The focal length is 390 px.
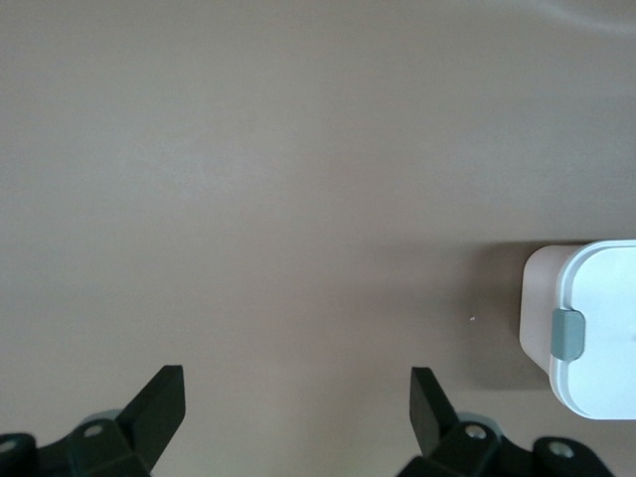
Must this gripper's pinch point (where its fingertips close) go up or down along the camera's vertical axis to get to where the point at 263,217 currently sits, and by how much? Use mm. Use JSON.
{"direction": "up", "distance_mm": 103}

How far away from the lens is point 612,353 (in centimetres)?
49.3

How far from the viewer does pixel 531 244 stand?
24.91 inches

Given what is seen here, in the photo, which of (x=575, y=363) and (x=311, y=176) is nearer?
(x=575, y=363)

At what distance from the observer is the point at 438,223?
62.5cm

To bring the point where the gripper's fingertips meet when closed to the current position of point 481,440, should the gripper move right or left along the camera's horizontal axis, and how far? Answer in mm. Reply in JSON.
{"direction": "right", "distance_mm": 52}

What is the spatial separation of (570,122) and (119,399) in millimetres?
875

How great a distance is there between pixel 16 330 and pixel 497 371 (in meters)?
0.81

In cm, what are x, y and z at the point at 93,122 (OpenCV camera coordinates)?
(-35.4, -18.7, 59.5)

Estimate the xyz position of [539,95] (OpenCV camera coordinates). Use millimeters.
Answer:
(345, -232, 604)

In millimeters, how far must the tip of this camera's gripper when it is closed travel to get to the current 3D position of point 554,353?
472

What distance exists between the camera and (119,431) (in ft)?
0.35

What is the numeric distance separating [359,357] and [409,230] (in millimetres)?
230

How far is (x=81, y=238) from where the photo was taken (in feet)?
2.02

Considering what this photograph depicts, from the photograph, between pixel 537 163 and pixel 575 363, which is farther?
pixel 537 163

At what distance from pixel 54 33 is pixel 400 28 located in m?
0.53

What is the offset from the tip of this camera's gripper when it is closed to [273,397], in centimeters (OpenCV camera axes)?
(-7.1, 20.3, 49.2)

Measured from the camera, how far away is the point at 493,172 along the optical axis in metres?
0.62

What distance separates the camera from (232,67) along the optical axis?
589mm

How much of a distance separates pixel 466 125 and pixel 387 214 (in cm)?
18.7

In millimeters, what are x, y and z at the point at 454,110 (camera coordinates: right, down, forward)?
(210, -208, 604)

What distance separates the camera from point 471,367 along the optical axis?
0.66m

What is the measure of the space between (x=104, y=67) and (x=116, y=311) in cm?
38.6

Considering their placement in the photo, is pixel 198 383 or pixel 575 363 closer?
pixel 575 363

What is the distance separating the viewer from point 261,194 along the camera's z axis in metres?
0.61
